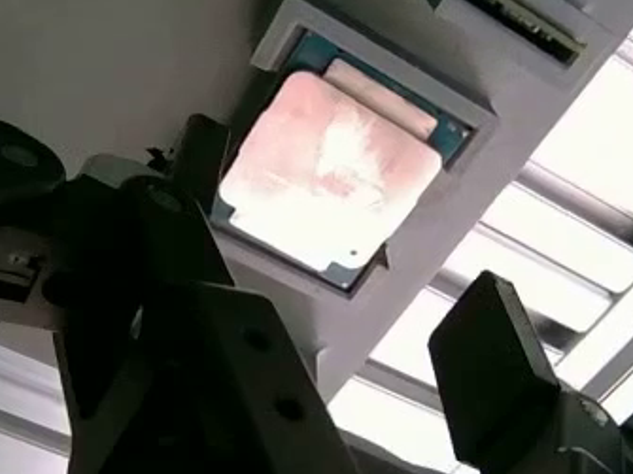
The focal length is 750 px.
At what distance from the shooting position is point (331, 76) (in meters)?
0.170

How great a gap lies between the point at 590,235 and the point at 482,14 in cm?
8.8

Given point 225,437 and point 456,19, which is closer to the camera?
point 225,437

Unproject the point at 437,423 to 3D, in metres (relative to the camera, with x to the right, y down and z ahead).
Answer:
(0.041, 0.063, 0.252)

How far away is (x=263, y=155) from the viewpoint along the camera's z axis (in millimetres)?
176

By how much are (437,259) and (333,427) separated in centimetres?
13.5

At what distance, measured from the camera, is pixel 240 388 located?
0.254 feet

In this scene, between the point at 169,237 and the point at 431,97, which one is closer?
the point at 169,237

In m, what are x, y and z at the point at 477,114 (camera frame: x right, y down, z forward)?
(0.037, -0.028, 0.176)

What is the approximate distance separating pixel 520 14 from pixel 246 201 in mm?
74

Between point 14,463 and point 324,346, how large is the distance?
123mm

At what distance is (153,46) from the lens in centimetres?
17.8

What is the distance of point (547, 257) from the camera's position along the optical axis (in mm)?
219

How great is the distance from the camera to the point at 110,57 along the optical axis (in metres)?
0.179

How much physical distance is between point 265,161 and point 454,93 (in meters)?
0.046

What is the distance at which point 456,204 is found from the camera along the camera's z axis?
20.0 cm

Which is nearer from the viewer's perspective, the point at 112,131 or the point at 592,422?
the point at 592,422

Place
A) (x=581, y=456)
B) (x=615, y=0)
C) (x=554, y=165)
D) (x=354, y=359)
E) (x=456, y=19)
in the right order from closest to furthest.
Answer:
(x=581, y=456), (x=456, y=19), (x=615, y=0), (x=554, y=165), (x=354, y=359)

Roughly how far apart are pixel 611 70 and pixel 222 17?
0.318 feet

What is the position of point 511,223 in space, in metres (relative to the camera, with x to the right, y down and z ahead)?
(0.054, -0.004, 0.213)

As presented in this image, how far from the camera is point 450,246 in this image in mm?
207

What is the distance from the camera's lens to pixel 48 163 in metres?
0.104

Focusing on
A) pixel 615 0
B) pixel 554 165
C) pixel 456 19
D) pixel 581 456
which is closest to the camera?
pixel 581 456
